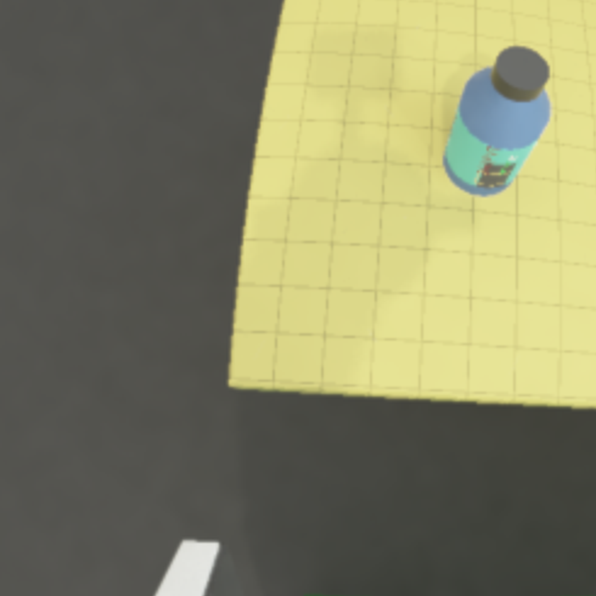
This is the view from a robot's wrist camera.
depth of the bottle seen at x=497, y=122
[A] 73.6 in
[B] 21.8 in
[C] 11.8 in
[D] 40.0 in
[C] 11.8 in

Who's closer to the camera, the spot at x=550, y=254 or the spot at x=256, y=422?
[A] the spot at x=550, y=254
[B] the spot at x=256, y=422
[A] the spot at x=550, y=254

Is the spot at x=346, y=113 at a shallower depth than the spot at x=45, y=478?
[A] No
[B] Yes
[B] Yes

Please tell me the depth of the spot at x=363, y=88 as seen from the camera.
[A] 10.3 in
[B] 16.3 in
[B] 16.3 in

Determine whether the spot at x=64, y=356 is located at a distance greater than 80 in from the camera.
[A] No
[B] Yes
[A] No

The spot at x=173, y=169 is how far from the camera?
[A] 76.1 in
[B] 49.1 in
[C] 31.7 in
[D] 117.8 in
[B] 49.1 in

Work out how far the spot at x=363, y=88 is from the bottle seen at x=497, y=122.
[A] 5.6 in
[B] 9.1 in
[A] 5.6 in

